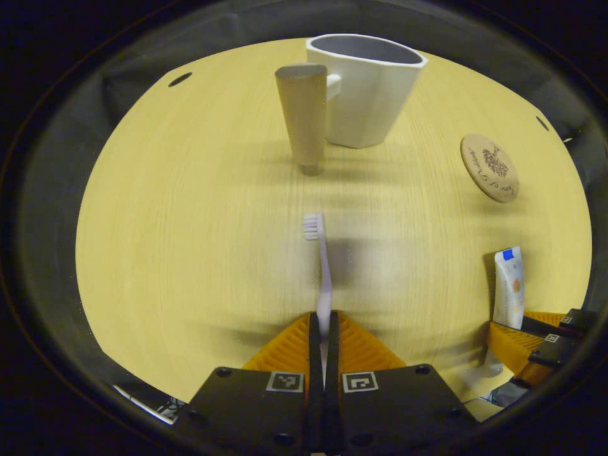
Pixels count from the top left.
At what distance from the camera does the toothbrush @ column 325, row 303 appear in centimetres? 14.7 centimeters
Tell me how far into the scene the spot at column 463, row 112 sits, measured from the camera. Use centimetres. 17.4 centimeters
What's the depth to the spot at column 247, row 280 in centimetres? 16.9 centimeters
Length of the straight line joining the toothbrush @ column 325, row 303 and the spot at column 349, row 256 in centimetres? 4.8 centimeters
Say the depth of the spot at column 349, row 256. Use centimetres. 16.5 centimeters
